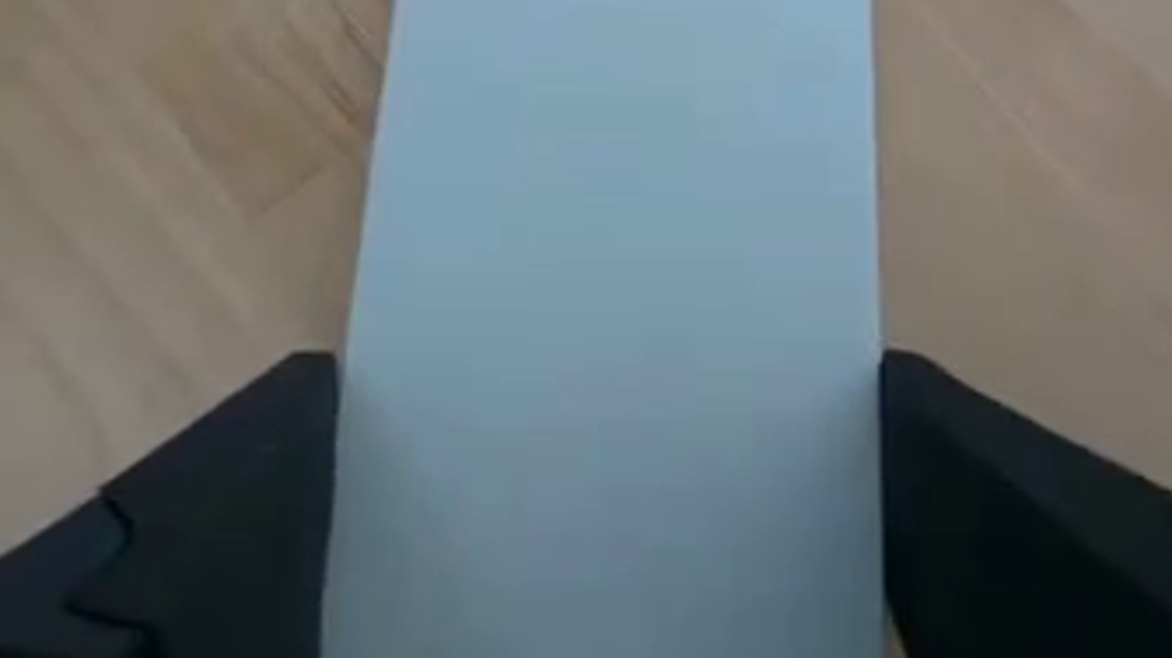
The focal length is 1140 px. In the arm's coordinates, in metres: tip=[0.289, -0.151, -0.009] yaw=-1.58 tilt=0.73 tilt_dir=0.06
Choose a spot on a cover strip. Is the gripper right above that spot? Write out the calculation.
Cover strip: pixel (620, 246)
Where the gripper would land: (585, 407)
Error right in the image ≈ 0.004 m
Error up in the image ≈ 0.015 m
Image right, in the arm's axes = (cos(yaw), sin(yaw)) = (cos(-1.58), sin(-1.58)) = (-0.009, -1.000)
Image up, in the arm's axes = (-sin(yaw), cos(yaw)) = (1.000, -0.009)
Move = error right × image right + error up × image up = 0.004 × (-0.009, -1.000) + 0.015 × (1.000, -0.009) = (0.015, -0.004) m
Target = tip + move = (0.289, -0.151) + (0.015, -0.004) = (0.304, -0.155) m
Length of the move = √(0.015² + (-0.004)²) = 0.016 m
Lined up (within 0.02 m)? 0.016 < 0.02, so yes
